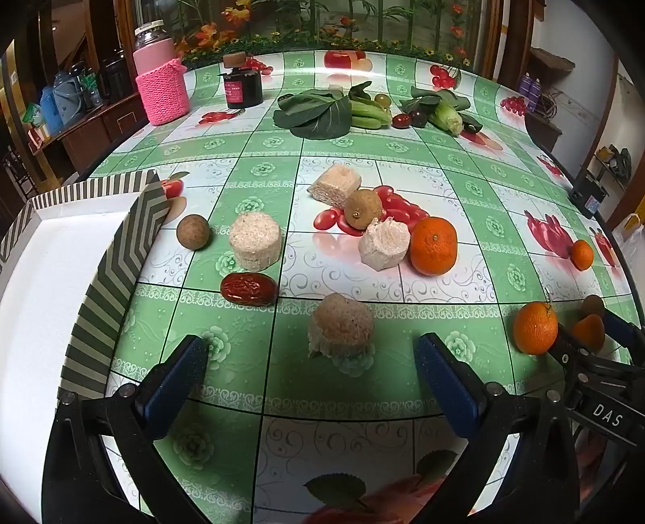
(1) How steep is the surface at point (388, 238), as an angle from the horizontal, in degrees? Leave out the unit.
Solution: 13
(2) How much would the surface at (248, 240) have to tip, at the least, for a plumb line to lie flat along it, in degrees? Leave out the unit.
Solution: 80
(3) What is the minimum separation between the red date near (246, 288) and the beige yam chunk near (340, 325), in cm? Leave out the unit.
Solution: 2.1
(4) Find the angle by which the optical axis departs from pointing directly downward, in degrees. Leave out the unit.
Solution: 36
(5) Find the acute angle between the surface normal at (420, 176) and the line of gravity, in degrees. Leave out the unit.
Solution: 0
